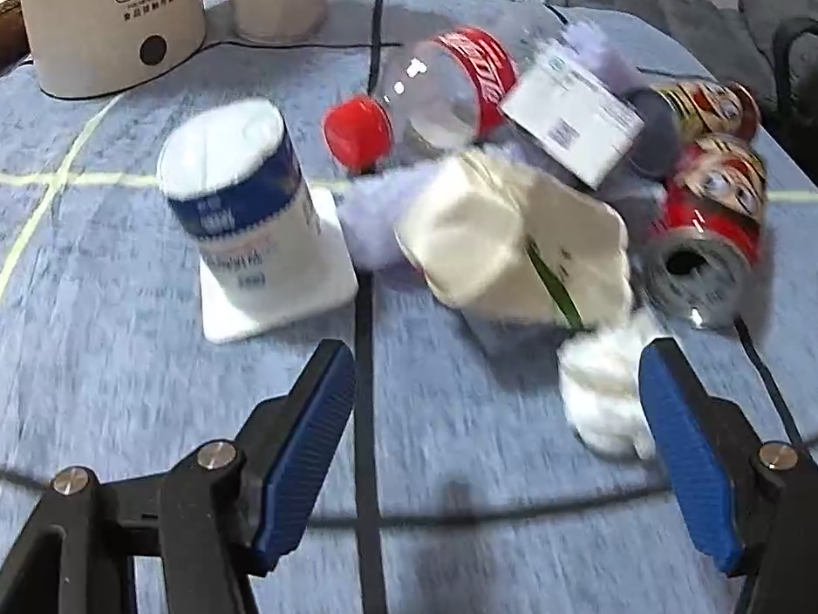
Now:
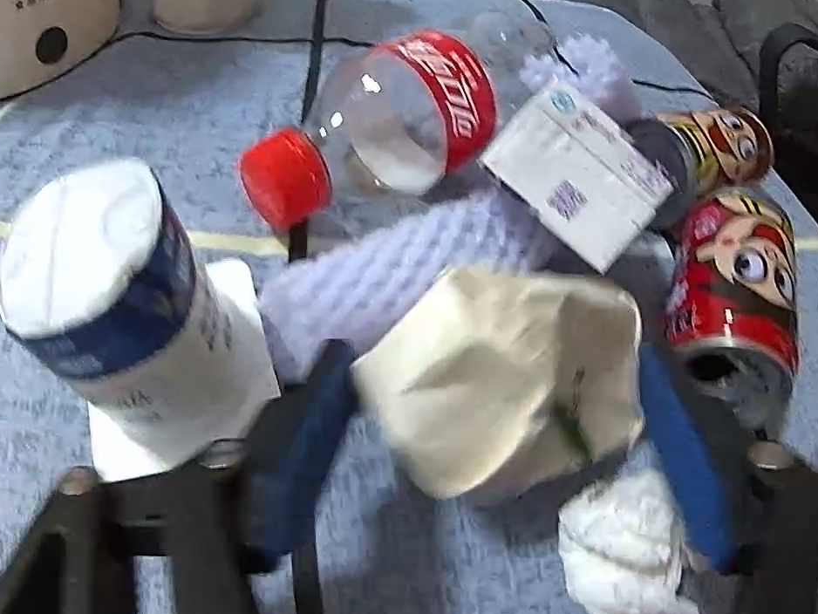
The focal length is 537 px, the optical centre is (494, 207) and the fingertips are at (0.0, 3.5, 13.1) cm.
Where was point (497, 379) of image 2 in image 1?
[490, 220]
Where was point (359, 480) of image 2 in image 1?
[408, 332]
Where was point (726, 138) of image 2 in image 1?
[709, 100]
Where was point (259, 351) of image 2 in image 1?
[339, 243]
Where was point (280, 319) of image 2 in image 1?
[355, 217]
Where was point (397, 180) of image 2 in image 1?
[444, 143]
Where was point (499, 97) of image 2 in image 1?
[518, 73]
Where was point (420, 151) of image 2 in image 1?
[462, 124]
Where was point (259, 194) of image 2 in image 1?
[338, 142]
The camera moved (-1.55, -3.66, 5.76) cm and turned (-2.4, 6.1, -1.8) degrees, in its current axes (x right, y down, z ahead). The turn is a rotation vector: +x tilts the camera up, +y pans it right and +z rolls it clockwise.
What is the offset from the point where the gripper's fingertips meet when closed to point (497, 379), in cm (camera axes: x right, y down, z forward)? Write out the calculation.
Same point in image 1: (490, 220)
Lens distortion: small
With the camera's turn undone = (490, 220) rotated by (2.4, -6.1, 1.8) degrees = (433, 196)
Parallax in y = 196 − 379 = -183 px
Pixels from centre = 196 − 207 = -11 px
Depth = (focal length × move down − pixels from centre × move ahead) ÷ parallax = (537 × (-3.66) − (-11) × 5.76) ÷ (-183) = (-1965.42 − (-63.36)) ÷ (-183) = -1902.06 ÷ (-183) = 10.4 cm
Right of the camera ≈ 0.1 cm
Down from the camera ≈ 3.5 cm
Offset = (right, down, depth) − fingertips = (0.1, 3.5, 10.4) − (0.0, 3.5, 13.1) = (0.1, 0.0, -2.7) cm
Would closing now pinch that exact spot? maybe
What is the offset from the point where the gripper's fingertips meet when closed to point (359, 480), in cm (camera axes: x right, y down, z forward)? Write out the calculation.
Same point in image 1: (408, 332)
Lens distortion: too large to triangulate
Estimated depth ≈ 12.9 cm
Right of the camera ≈ -3.7 cm
Down from the camera ≈ 7.4 cm
Offset = (right, down, depth) − fingertips = (-3.7, 7.4, 12.9) − (0.0, 3.5, 13.1) = (-3.7, 3.9, -0.2) cm
Would closing now pinch that exact spot? no
